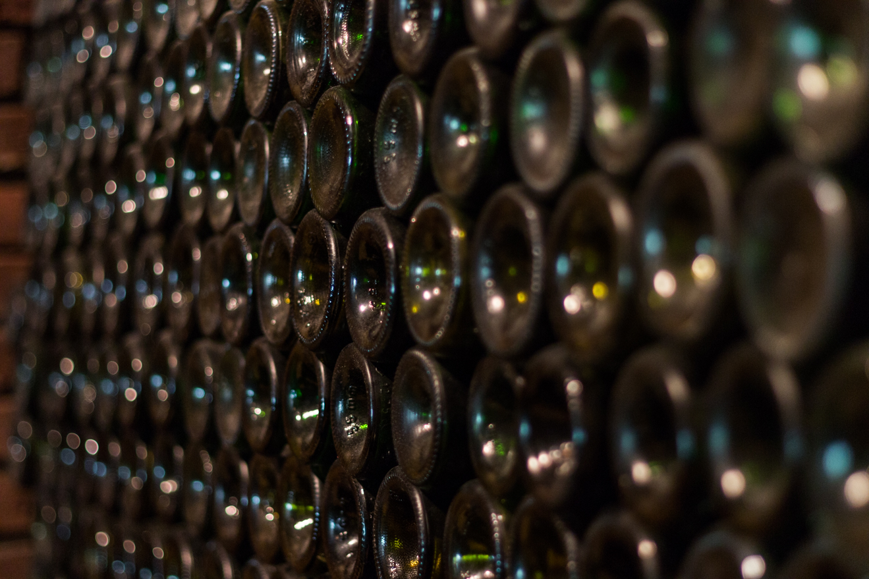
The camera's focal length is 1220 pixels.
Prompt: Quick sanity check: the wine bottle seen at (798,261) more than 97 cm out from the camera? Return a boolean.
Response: false

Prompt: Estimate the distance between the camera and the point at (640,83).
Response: roughly 53.8 cm

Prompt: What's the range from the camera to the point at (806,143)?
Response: roughly 46.5 cm

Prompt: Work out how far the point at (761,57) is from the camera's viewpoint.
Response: roughly 48.5 cm

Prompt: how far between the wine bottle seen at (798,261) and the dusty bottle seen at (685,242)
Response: roughly 5.4 cm

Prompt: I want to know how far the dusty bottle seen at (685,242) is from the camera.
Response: roughly 51.6 cm

